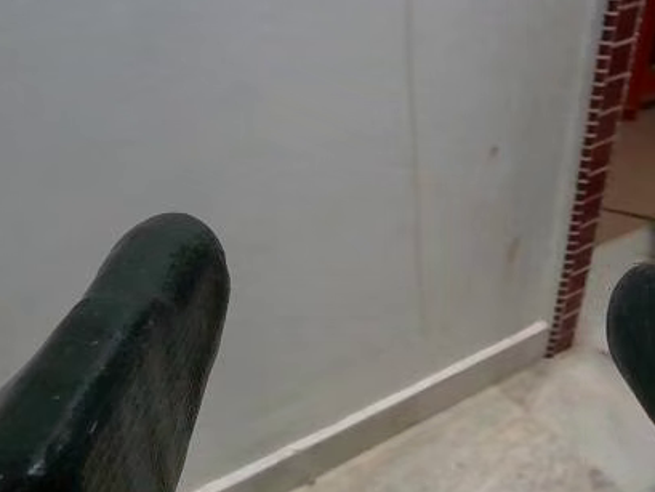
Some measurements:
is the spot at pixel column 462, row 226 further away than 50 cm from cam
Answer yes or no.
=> yes
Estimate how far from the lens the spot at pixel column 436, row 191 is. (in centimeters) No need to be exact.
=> Around 85 cm.
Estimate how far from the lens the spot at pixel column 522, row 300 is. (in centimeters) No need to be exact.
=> That's 107 cm.
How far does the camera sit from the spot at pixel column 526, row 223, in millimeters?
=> About 967 mm from the camera.
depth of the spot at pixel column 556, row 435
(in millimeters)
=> I'd say 1033 mm.
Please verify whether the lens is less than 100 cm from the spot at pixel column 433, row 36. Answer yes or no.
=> yes
